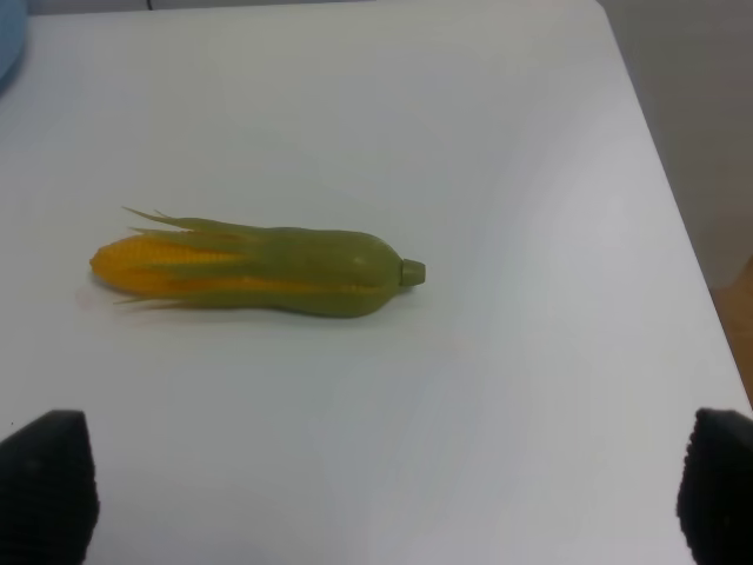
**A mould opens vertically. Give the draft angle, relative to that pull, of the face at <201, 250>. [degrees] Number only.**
78

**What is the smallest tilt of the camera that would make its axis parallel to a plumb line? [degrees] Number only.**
36

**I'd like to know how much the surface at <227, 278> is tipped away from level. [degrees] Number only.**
63

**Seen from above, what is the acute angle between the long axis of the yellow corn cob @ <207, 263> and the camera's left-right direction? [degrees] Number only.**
6

